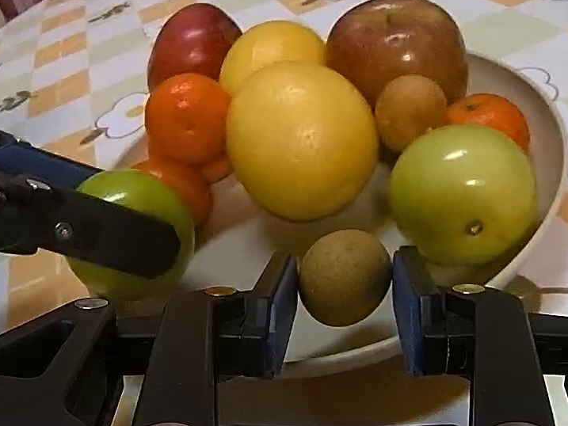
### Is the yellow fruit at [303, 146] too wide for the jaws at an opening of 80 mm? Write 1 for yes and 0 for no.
0

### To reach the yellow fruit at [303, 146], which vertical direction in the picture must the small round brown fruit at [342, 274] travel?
up

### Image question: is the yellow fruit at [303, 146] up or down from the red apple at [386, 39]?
down

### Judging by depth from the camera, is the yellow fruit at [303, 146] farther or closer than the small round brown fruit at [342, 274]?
farther

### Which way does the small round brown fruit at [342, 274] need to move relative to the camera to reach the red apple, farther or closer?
farther

